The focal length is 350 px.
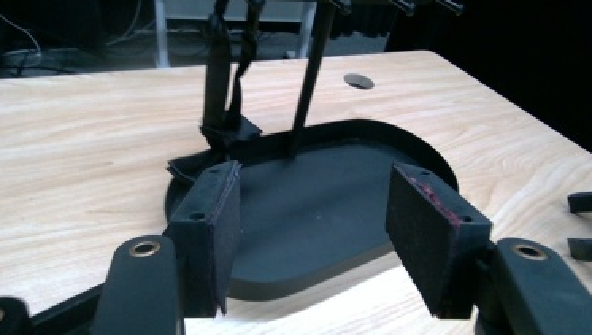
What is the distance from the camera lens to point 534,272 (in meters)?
0.061

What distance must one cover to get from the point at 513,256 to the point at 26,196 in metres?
0.347

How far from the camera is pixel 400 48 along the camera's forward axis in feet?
5.068

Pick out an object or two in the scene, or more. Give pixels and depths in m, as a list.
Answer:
- dark strap [219, 99]: 0.238 m

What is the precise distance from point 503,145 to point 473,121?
57 millimetres

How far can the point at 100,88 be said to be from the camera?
412 millimetres

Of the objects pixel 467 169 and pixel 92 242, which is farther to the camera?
pixel 467 169

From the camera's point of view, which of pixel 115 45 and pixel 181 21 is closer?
pixel 115 45

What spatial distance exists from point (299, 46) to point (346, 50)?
0.499 meters

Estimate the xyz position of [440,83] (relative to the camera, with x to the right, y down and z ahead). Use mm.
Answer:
(250, -146, 607)

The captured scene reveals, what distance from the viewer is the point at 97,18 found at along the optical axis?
127.1 cm

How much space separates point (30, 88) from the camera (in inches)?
15.20

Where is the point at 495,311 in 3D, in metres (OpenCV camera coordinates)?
(0.038, 0.028, 0.067)

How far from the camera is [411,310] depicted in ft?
0.913

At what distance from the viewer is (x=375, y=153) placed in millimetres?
419

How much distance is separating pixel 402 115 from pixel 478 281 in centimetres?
45.5

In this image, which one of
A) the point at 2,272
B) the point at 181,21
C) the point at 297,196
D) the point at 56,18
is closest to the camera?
the point at 2,272

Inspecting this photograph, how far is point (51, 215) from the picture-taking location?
274mm
